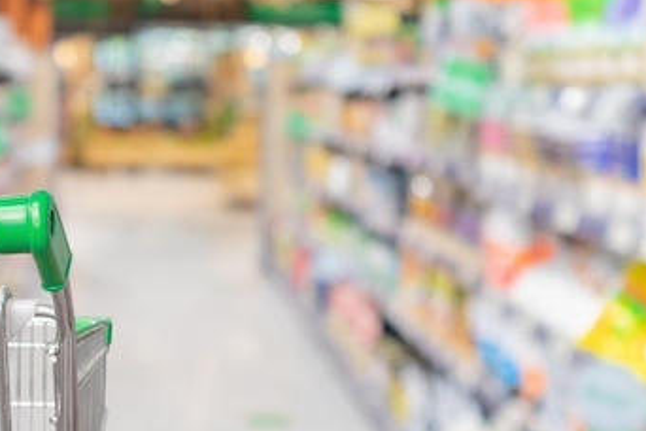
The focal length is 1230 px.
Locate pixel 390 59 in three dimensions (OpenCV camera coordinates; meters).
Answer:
(0.36, -0.83, 6.56)

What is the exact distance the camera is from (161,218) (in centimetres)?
1509

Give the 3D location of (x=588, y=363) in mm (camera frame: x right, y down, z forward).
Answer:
(699, 391, 3308)

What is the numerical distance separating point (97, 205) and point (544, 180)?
13.2 meters

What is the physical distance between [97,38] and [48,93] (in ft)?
33.1

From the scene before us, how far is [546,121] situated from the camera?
3.70m

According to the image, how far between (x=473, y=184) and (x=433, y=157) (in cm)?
71

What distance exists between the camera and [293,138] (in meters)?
10.4

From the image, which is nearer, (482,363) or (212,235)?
(482,363)

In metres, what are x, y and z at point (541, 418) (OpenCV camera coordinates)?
(0.65, 0.61, 3.73)

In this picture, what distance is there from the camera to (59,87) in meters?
22.8

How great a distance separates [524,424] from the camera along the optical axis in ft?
12.6

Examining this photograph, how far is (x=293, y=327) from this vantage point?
8339 millimetres

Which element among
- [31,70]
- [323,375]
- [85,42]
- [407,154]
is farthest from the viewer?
[85,42]

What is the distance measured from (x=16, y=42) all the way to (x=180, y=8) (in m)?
11.3

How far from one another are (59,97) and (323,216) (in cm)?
1509

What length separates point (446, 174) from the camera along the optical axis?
4996 mm

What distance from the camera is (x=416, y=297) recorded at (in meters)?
5.62

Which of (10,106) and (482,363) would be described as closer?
(482,363)

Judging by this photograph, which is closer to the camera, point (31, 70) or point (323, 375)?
point (323, 375)

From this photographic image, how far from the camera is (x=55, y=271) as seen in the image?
3.44ft

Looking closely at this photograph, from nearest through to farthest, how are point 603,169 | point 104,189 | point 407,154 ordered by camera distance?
point 603,169 → point 407,154 → point 104,189

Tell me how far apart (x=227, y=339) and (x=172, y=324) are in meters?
0.55
